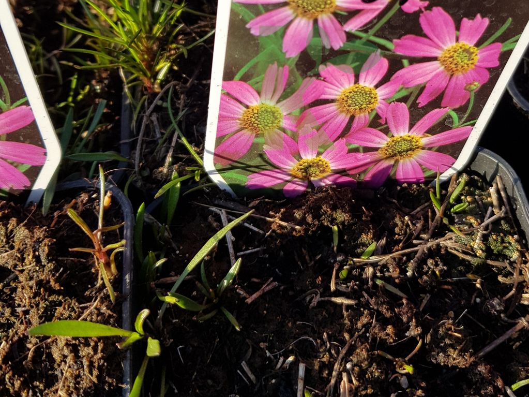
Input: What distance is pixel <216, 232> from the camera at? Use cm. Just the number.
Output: 21.3
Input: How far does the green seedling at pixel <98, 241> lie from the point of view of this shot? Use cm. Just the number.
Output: 19.0
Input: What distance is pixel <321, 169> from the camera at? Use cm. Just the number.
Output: 21.8
